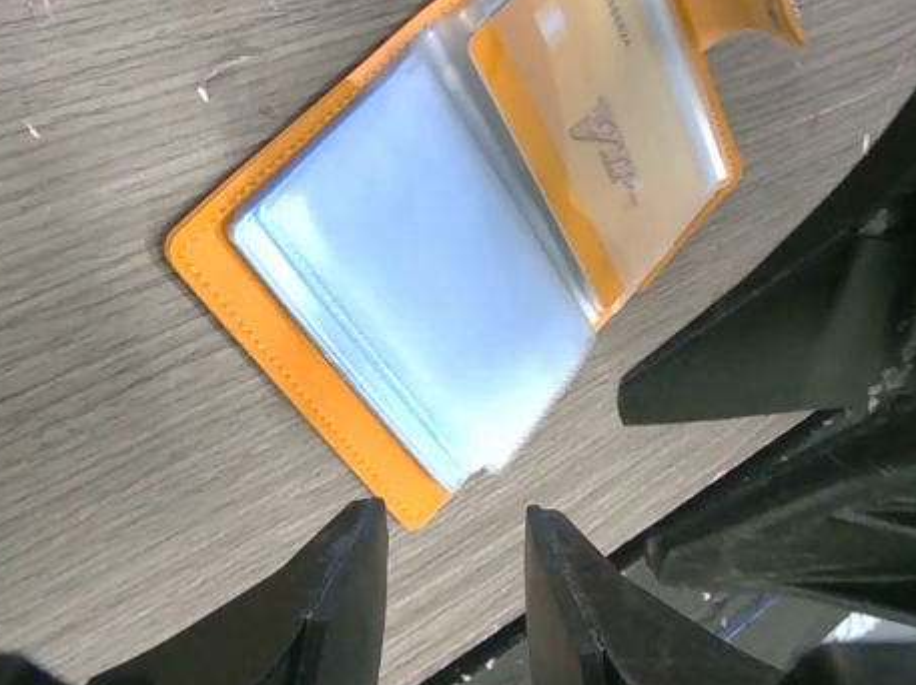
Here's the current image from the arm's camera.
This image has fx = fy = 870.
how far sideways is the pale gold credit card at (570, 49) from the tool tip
Right by 3.0cm
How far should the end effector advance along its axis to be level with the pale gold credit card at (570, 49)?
About 13.1cm
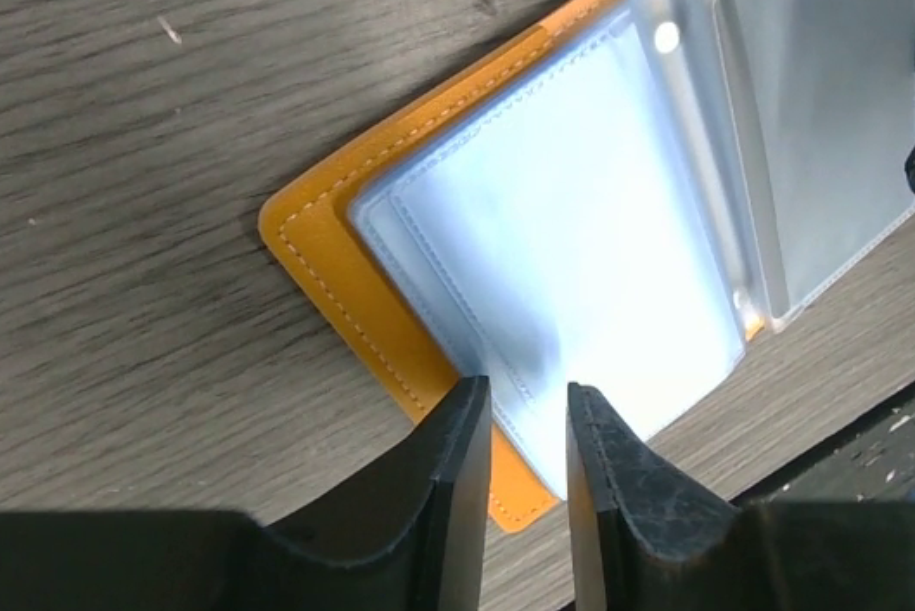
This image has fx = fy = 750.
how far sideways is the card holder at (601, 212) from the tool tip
Right by 1.5cm
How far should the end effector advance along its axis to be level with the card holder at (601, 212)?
About 2.5cm
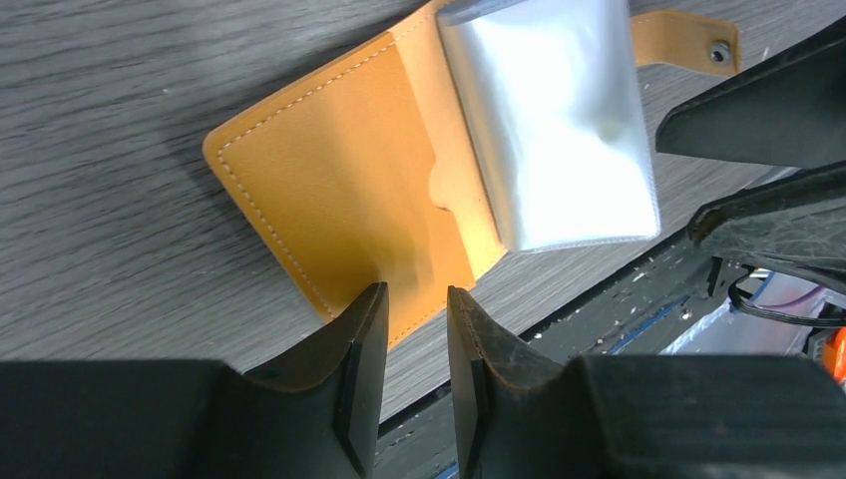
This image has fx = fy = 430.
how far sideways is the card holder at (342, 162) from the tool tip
Left by 2.0cm
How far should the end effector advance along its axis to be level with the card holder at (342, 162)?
About 1.6cm
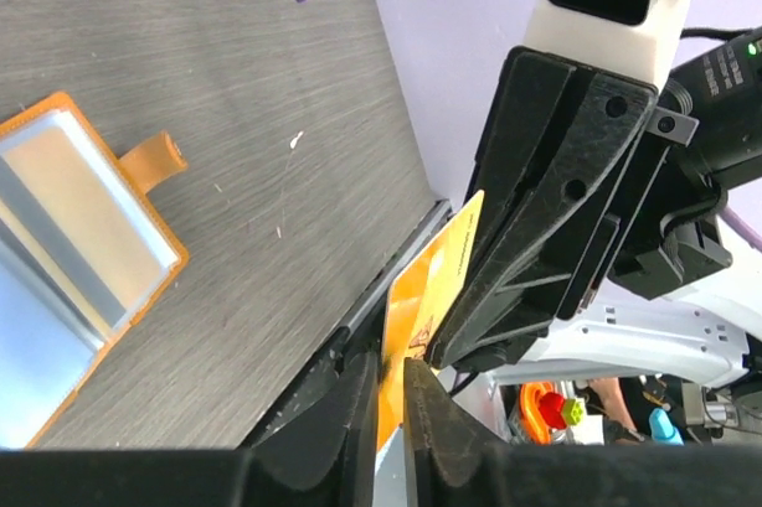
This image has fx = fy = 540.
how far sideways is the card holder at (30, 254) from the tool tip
Left by 15.3cm
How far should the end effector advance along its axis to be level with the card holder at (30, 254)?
About 7.9cm
